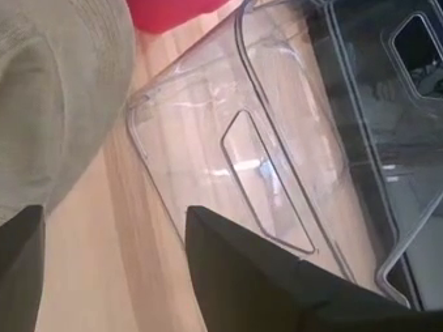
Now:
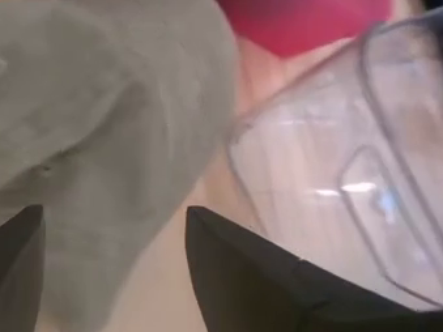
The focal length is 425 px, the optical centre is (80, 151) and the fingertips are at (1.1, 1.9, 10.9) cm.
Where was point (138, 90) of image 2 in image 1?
[31, 56]
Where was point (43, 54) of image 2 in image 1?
out of view
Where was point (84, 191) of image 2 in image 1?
out of view
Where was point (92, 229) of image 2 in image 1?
out of view
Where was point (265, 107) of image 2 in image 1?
[162, 79]
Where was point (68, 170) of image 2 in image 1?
out of view
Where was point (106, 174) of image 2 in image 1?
[1, 143]
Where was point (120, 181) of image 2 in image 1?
[16, 150]
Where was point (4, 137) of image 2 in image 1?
out of view
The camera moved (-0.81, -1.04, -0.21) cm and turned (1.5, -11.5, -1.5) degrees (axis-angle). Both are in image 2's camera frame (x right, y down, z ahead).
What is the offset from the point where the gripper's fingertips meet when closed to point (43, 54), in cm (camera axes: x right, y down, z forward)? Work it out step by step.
Match in image 1: out of view, so can't triangulate
Estimated depth ≈ 16.4 cm
Right of the camera = (x − centre x) × depth ÷ focal length = (43 − 80) × 16.4 ÷ 425 = -1.4 cm
Down from the camera = (y − centre y) × depth ÷ focal length = (54 − 151) × 16.4 ÷ 425 = -3.7 cm
From the fingertips = (right, down, depth) − fingertips = (-1.4, -3.7, 16.4) − (1.1, 1.9, 10.9) = (-2.5, -5.6, 5.5) cm
Between the fingers? no
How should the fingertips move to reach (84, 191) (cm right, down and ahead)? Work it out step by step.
Match in image 1: out of view, so can't triangulate
Estimated depth ≈ 17.6 cm
Right of the camera = (x − centre x) × depth ÷ focal length = (84 − 80) × 17.6 ÷ 425 = 0.2 cm
Down from the camera = (y − centre y) × depth ÷ focal length = (191 − 151) × 17.6 ÷ 425 = 1.7 cm
From the fingertips = (right, down, depth) − fingertips = (0.2, 1.7, 17.6) − (1.1, 1.9, 10.9) = (-0.9, -0.2, 6.7) cm
Between the fingers? no
